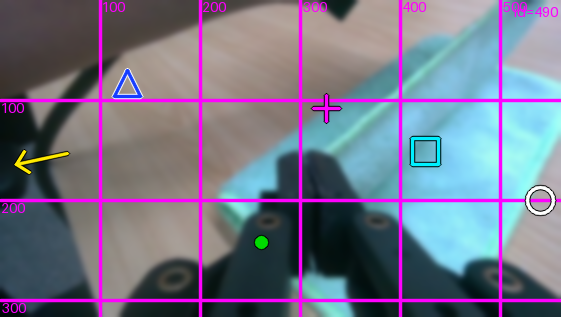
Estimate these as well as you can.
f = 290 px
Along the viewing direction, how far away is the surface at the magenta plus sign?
23.0 centimeters

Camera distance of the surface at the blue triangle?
30.4 centimeters

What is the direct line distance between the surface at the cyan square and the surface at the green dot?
16.7 centimeters

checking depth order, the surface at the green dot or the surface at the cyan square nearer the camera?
the surface at the green dot

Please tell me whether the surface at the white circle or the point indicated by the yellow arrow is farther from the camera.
the point indicated by the yellow arrow

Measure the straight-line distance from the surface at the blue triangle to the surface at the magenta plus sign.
21.5 centimeters

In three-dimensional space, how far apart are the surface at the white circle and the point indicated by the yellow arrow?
40.7 centimeters

